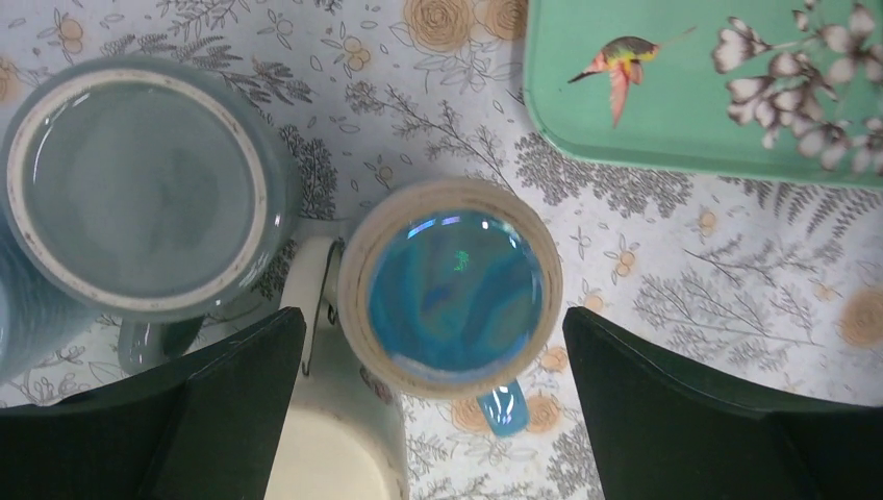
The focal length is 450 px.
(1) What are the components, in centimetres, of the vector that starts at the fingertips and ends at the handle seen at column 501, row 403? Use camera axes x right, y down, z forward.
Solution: (2.7, 4.5, 4.2)
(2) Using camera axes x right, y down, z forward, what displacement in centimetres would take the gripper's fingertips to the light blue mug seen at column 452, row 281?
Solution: (0.5, -0.9, 1.0)
